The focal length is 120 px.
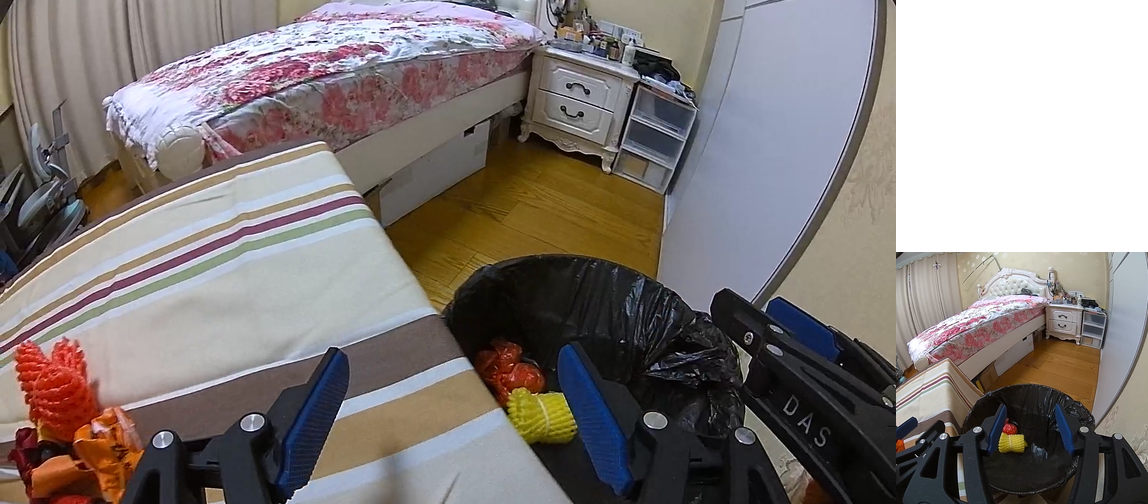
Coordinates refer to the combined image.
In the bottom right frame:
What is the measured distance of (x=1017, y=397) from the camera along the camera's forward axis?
1.086 ft

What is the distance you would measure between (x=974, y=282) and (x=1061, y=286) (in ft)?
7.319

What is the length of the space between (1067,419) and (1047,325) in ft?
5.818

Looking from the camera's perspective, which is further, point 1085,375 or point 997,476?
point 1085,375

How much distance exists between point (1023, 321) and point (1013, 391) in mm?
1083

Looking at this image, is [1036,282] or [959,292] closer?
[1036,282]

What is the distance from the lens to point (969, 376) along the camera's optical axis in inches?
34.33

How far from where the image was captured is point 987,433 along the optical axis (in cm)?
7.4

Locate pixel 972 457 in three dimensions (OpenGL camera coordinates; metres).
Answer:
(-0.028, -0.043, -0.050)

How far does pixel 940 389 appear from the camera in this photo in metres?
0.243

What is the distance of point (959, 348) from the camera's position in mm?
716

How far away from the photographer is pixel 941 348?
1.960 ft

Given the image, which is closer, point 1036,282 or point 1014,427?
point 1014,427

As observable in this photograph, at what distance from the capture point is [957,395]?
0.913 feet

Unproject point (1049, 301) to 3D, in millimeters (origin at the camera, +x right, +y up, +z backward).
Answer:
(377, 1128, -1453)

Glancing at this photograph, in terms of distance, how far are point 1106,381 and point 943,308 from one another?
3.399 m

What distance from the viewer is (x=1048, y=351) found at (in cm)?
149.5
